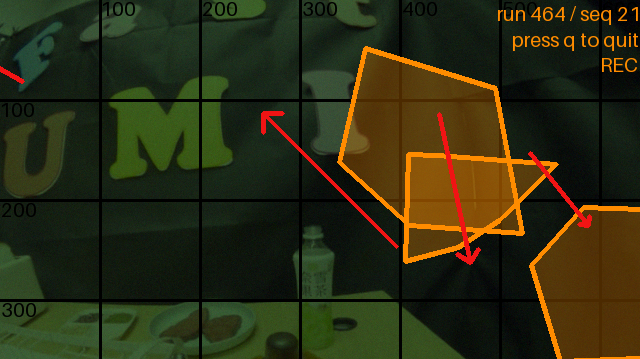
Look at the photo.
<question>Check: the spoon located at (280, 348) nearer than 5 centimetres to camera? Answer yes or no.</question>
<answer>no</answer>
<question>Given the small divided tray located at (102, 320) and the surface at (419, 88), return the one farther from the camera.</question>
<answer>the surface at (419, 88)</answer>
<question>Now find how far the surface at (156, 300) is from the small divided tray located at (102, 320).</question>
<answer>21.4 centimetres</answer>
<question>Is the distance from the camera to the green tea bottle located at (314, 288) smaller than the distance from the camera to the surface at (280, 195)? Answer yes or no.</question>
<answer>yes</answer>
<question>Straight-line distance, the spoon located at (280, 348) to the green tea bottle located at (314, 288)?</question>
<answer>27.0 centimetres</answer>
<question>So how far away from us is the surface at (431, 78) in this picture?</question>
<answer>81.2 centimetres</answer>
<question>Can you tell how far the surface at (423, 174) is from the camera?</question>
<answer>78.2 centimetres</answer>
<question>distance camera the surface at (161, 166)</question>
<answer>65.8 centimetres</answer>
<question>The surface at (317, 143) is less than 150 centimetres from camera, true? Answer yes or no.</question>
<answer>yes</answer>
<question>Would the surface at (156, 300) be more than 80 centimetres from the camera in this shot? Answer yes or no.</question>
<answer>no</answer>
